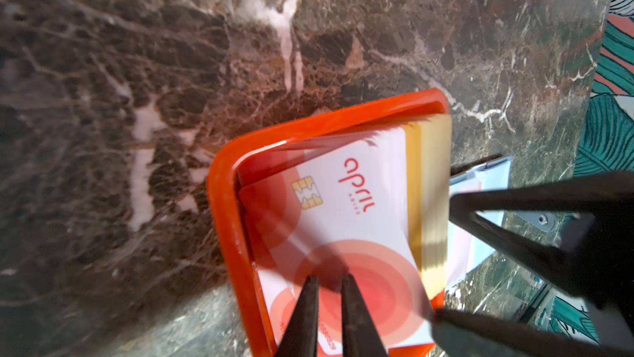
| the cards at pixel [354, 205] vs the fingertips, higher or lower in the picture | Higher |
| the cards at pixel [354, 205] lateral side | Right |
